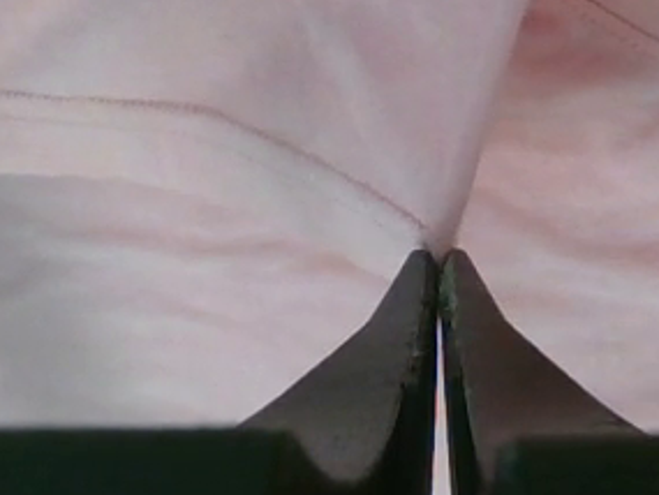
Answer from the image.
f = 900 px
**Of the two, the point at (237, 262) and the point at (521, 234), which is closest to the camera?**
point at (521, 234)

**how far apart the point at (593, 257) and the point at (634, 396)
(Unit: m) Digits only.**
0.039

**depth from camera for the point at (396, 463)
(Unit: m) Digits only.**
0.071

